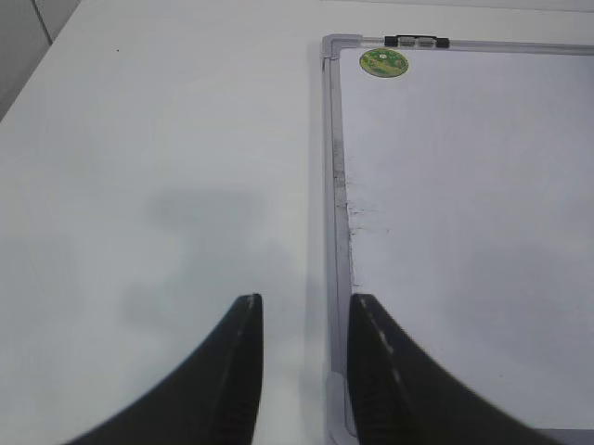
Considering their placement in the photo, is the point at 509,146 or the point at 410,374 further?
the point at 509,146

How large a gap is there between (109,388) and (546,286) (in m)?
0.32

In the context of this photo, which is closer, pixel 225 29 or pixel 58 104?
pixel 58 104

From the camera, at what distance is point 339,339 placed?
0.32 metres

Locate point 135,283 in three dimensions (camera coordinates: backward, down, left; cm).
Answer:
(-34.2, 5.7, 12.1)

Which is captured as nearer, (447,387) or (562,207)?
(447,387)

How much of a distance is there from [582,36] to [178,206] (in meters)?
0.53

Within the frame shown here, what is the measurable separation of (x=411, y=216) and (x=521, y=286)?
97mm

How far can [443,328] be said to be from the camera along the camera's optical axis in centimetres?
32.3

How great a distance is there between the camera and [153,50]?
20.81 inches

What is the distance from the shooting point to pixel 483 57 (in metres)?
0.53

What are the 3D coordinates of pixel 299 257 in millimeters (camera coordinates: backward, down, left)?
(-360, 40, -2)

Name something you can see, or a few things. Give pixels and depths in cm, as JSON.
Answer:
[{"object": "white table", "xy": [159, 184], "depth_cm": 40.3}]

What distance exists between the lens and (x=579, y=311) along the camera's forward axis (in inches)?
13.14

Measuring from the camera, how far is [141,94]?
480mm

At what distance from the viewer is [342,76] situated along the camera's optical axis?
500 mm

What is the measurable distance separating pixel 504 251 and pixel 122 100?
38.9 cm

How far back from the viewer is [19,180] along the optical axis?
40.2 cm
